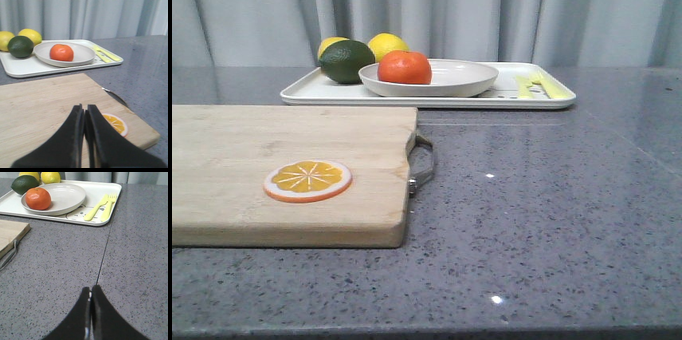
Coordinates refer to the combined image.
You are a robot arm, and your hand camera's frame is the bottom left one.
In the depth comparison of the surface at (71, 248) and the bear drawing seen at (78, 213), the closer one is the surface at (71, 248).
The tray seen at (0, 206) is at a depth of 56 centimetres.
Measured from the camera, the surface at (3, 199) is 59 centimetres away.
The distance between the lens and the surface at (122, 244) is 39 centimetres.
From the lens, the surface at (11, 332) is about 26 centimetres away.
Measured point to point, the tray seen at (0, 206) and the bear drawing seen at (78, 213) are 26 centimetres apart.
